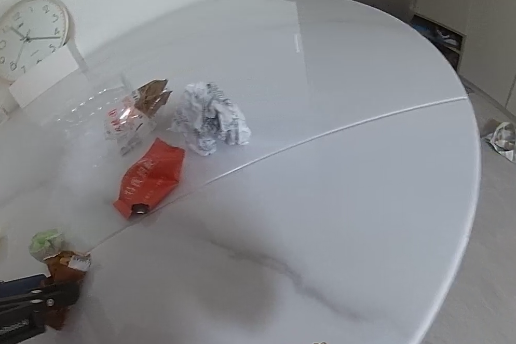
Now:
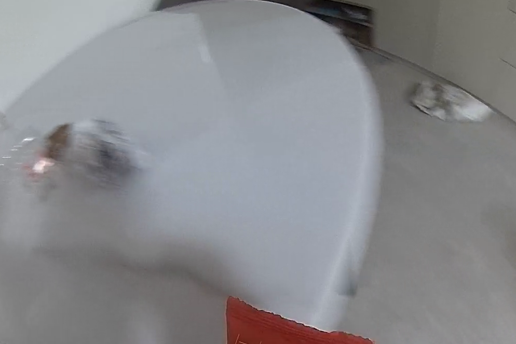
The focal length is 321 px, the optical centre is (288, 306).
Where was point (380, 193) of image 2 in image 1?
hidden
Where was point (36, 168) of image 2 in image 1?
[121, 117]
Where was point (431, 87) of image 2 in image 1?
[506, 127]
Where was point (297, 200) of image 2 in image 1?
[402, 221]
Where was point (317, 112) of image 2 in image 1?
[427, 137]
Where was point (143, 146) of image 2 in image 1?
[244, 122]
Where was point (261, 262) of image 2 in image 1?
[359, 275]
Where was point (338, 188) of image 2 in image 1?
[441, 219]
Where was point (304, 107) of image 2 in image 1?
[415, 128]
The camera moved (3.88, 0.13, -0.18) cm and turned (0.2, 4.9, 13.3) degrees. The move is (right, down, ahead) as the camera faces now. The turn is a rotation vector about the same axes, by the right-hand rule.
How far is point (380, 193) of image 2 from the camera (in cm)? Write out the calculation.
Same point in image 1: hidden, so can't triangulate
Depth ≈ 108.3 cm
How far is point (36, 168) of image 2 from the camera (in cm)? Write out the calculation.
Same point in image 1: (121, 117)
Lens distortion: too large to triangulate
Depth ≈ 24.7 cm
